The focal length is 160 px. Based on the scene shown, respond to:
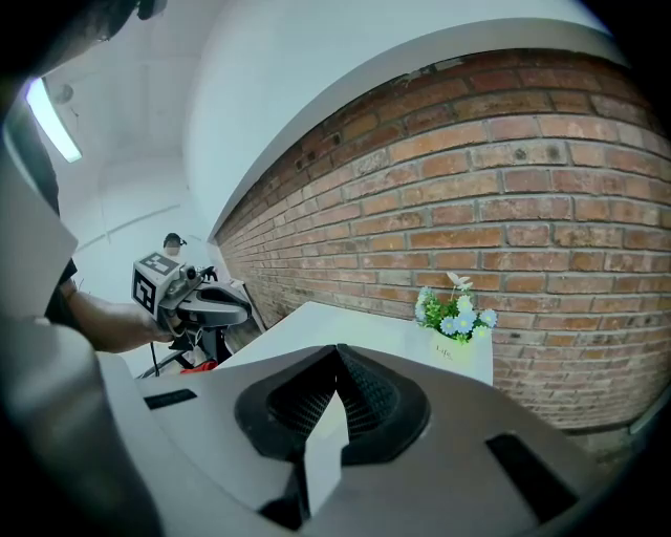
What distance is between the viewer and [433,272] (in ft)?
1.333

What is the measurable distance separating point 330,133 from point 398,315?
659 mm

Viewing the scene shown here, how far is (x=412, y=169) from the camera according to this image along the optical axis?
0.337m

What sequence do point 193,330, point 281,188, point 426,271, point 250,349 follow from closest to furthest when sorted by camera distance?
point 193,330
point 426,271
point 250,349
point 281,188

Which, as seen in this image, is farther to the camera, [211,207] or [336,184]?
[211,207]

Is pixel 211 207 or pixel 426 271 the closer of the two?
pixel 426 271

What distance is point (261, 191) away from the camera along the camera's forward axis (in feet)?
2.573

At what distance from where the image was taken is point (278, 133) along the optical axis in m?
0.369

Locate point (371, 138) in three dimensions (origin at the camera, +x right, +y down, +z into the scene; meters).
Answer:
(0.097, -0.358, 0.359)

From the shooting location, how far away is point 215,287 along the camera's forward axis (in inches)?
9.34

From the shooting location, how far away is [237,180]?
61.2cm

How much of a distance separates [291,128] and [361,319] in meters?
0.693

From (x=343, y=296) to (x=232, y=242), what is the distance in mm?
1460

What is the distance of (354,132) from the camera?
1.232 ft

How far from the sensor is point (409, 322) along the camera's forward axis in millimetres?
505

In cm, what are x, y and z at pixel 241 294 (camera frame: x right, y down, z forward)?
(-16.2, 4.3, 24.8)

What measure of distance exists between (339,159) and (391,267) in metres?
0.384
